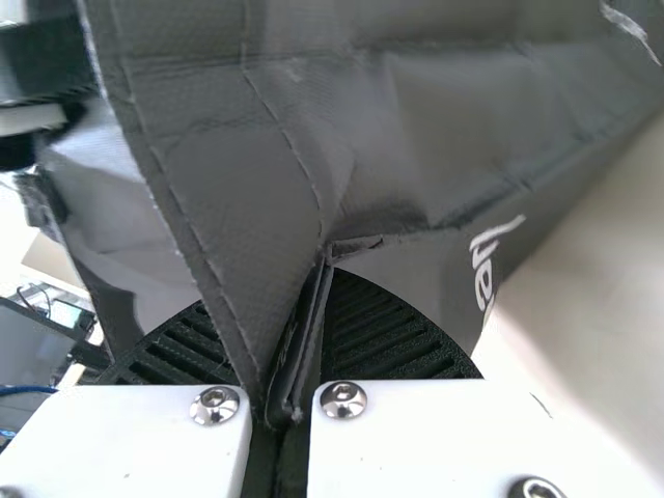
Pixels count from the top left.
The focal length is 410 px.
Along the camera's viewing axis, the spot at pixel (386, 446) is 6 cm out.
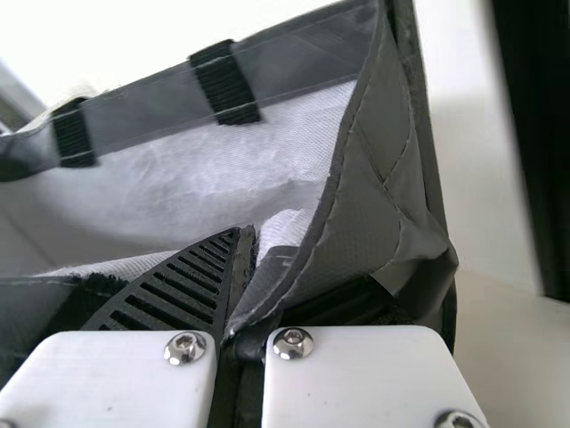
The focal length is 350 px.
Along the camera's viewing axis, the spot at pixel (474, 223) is 33 cm out.
